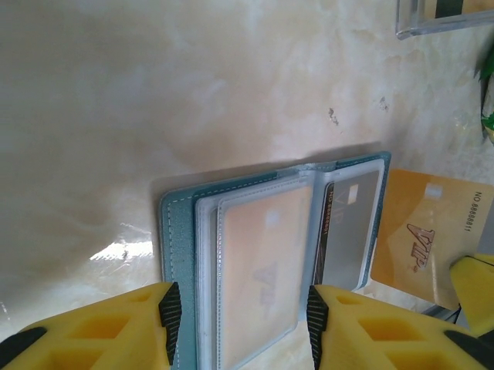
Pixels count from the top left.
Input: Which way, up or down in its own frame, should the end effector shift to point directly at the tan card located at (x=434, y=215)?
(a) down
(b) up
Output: (a)
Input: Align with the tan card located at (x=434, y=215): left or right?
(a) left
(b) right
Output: (b)
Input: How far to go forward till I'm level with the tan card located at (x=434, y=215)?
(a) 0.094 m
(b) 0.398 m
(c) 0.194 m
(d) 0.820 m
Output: (a)
